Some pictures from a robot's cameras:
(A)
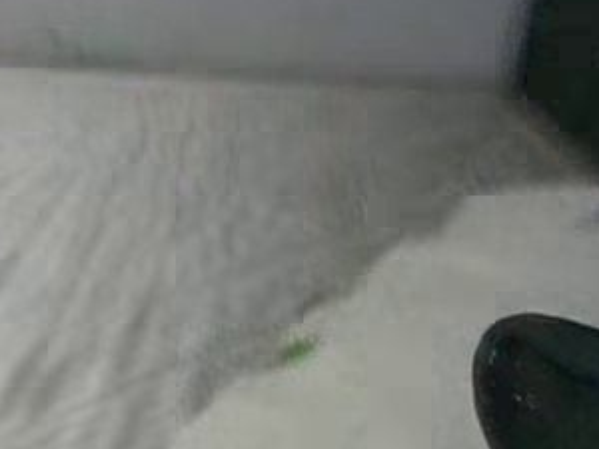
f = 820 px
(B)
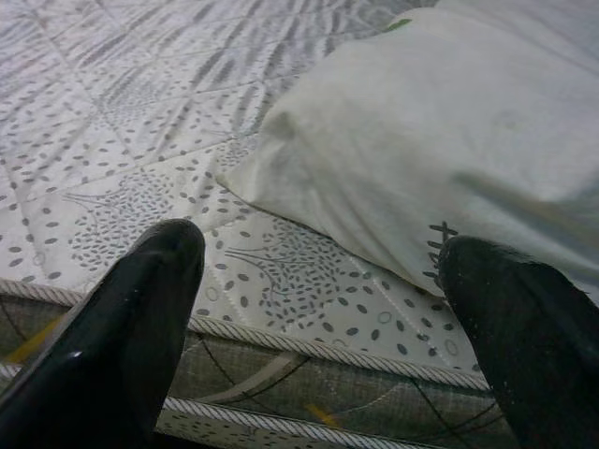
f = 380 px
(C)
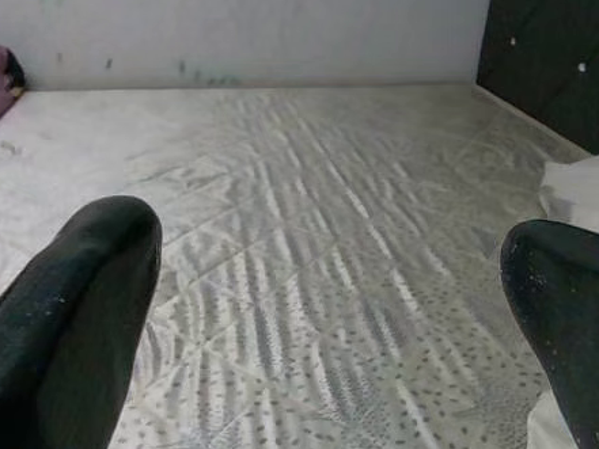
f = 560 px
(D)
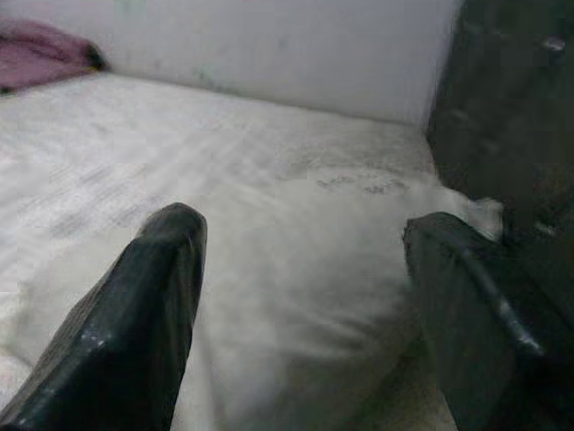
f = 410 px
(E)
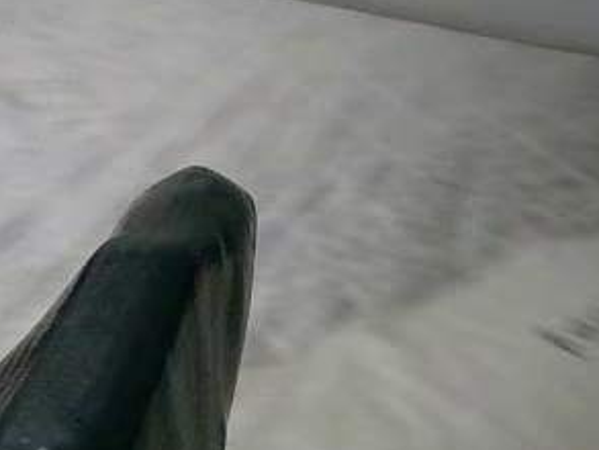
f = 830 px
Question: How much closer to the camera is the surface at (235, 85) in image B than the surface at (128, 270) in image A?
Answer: 34.3 cm

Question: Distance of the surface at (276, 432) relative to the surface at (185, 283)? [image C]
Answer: 26.6 cm

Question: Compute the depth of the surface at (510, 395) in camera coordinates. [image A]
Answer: 10.0 cm

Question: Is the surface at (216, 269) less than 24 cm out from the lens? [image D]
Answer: no

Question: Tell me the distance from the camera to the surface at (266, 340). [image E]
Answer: 69.5 cm

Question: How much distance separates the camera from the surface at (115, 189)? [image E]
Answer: 87.3 cm

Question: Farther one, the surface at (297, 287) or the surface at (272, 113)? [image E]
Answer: the surface at (272, 113)

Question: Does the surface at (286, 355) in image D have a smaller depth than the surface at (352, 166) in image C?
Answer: yes

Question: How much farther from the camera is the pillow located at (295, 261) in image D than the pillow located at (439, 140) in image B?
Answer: 16.5 cm

